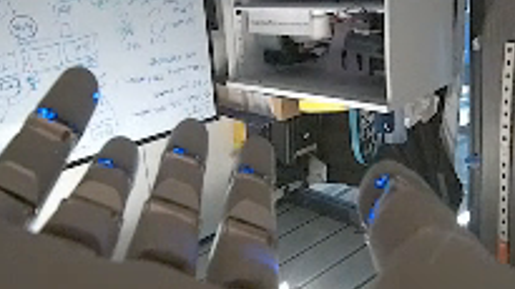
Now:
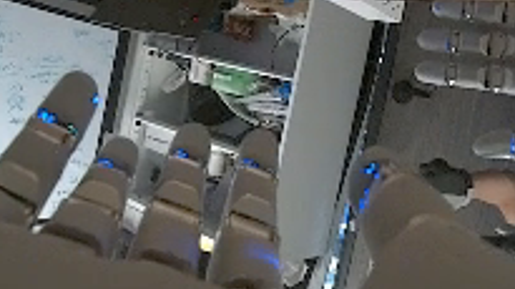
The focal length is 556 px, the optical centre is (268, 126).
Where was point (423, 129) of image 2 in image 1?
out of view
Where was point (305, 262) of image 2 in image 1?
[435, 94]
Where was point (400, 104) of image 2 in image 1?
out of view
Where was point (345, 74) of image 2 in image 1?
out of view
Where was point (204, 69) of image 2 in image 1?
out of view
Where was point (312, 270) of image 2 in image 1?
[444, 98]
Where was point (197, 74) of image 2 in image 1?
out of view
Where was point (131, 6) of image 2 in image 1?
out of view
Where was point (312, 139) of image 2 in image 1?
out of view
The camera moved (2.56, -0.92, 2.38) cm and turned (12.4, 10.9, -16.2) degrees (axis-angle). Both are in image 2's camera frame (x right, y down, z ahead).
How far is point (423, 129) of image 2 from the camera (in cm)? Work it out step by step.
Same point in image 1: out of view, so can't triangulate
Depth by eye ≈ 153.0 cm
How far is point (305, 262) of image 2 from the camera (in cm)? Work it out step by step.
Same point in image 1: (435, 94)
Lens distortion: small, but non-square pixels can throw off triangulation
Depth by eye ≈ 162.1 cm
